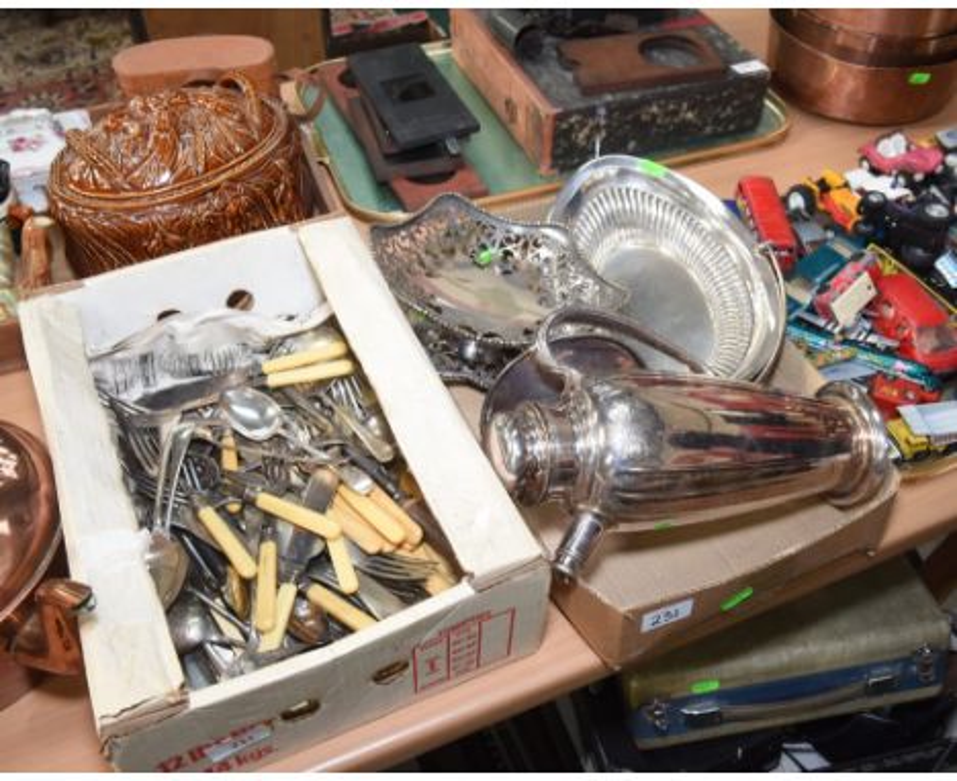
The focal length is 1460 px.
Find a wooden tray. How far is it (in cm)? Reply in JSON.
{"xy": [495, 152], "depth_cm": 152.7}
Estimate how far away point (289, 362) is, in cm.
121.4
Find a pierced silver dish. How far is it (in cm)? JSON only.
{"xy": [485, 272], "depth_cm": 129.3}
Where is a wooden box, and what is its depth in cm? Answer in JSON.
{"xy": [604, 115], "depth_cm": 146.1}
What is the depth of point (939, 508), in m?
1.229
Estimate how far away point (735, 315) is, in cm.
129.5
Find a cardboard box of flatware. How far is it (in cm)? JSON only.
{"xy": [119, 544], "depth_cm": 103.9}
